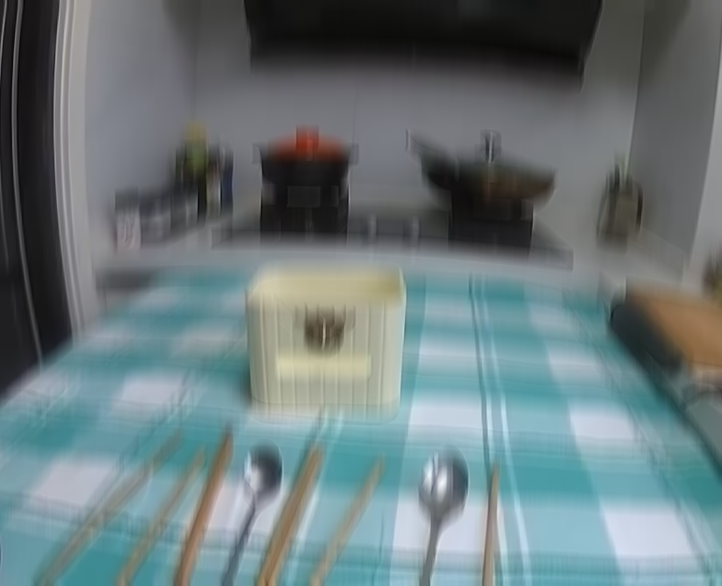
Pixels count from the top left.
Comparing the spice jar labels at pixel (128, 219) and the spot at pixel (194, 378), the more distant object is the spice jar labels at pixel (128, 219).
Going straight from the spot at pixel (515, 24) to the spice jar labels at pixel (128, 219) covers 39.4 in.
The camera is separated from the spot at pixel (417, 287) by 38.5 in.
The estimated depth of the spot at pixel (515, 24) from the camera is 47.5 in.
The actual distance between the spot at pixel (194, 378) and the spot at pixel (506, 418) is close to 14.4 in.
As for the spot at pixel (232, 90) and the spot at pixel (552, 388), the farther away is the spot at pixel (232, 90).
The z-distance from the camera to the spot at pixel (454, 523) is 15.4 in.
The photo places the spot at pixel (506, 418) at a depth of 21.6 in.
